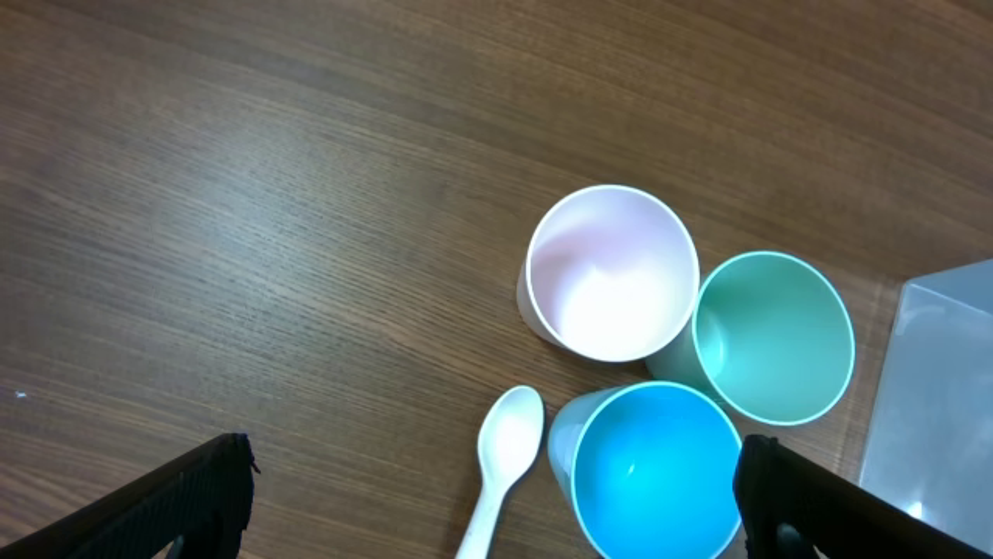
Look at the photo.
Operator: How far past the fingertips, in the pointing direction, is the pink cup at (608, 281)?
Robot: 18.9 cm.
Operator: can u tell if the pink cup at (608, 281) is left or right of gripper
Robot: Right.
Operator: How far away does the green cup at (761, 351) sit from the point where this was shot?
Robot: 26.8 cm.
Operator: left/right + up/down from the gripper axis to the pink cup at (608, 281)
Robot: 6.4 cm right, 5.5 cm down.
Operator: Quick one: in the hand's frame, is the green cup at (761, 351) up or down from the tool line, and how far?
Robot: 8.0 cm down.
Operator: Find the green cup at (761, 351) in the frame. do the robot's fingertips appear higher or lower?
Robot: Lower.
